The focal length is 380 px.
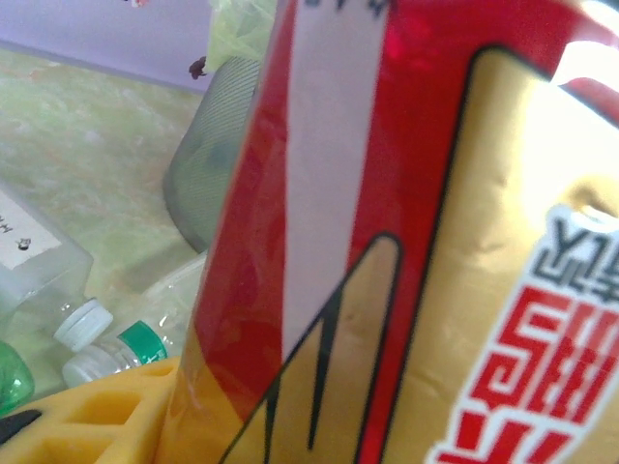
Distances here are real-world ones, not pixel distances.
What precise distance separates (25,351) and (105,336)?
0.171 ft

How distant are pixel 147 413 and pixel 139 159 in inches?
15.34

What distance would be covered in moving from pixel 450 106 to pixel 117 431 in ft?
0.225

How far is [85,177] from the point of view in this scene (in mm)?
348

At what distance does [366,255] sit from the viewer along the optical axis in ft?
0.163

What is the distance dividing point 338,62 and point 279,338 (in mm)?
38

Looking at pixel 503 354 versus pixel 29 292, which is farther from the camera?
pixel 29 292

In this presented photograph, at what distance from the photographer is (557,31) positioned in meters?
0.043

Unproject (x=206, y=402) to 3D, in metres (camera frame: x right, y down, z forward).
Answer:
(-0.017, 0.028, 0.061)

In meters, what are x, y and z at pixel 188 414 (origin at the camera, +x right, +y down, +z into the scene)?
(-0.020, 0.030, 0.062)

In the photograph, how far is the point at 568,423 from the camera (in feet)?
0.171

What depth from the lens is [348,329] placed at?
5.3 centimetres

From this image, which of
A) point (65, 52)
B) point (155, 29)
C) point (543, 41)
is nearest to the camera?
point (543, 41)

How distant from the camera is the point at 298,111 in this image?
5.0 centimetres

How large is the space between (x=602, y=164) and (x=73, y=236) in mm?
345

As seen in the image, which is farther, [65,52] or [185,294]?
[65,52]

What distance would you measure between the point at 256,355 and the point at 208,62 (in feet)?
1.054

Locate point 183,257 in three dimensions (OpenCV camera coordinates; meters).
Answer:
(-0.120, 0.025, 0.362)

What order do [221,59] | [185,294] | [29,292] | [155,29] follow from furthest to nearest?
[155,29] > [221,59] > [185,294] > [29,292]

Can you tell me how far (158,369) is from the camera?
7.8 centimetres

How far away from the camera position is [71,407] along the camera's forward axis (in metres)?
0.066

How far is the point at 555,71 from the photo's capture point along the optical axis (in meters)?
0.044

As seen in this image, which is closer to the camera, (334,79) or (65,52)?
(334,79)
